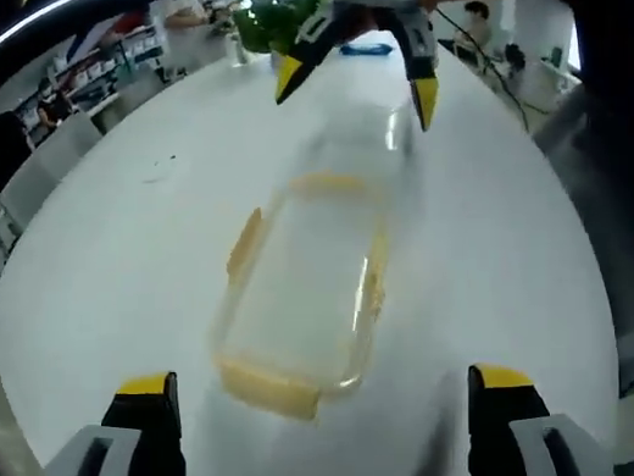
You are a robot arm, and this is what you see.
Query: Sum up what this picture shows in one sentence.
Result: A wrist-camera view of a white table holding clear containers, one with tan edge clips, with yellow-tipped gripper fingers around them and a busy room behind.
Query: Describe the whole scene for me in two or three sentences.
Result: A clear rectangular container with tan clips around its rim sits on a white table, with a second clear container just behind it. Yellow-tipped black gripper fingers show at the bottom corners, and another yellow-tipped pair reaches in from the top. Behind the table are some green leaves, a few people and shelves in what looks like a workspace.
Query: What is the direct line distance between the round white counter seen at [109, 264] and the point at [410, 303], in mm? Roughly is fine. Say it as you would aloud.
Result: Three hundred eight millimetres
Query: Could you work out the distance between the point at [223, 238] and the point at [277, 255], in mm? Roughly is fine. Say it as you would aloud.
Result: Fifty-eight millimetres
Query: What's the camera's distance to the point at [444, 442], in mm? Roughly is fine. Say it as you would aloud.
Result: One hundred three millimetres
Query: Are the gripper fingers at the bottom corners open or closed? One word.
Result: Open
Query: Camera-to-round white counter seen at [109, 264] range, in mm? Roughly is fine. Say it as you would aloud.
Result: Two hundred twenty-three millimetres
